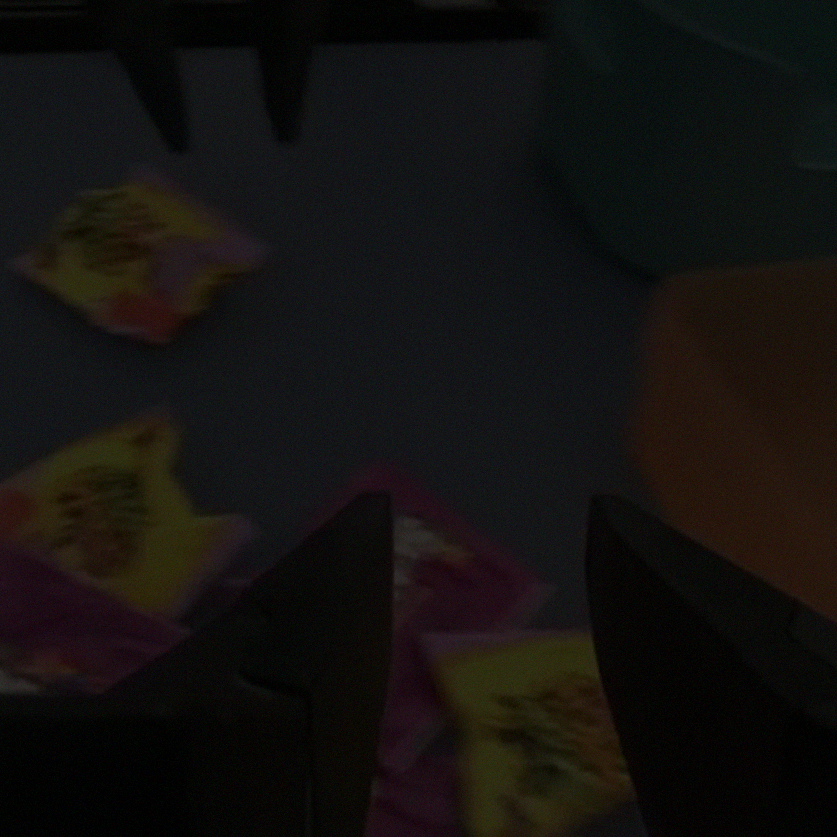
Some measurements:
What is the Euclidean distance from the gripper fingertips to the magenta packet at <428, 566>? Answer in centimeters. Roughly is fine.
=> 16 cm.
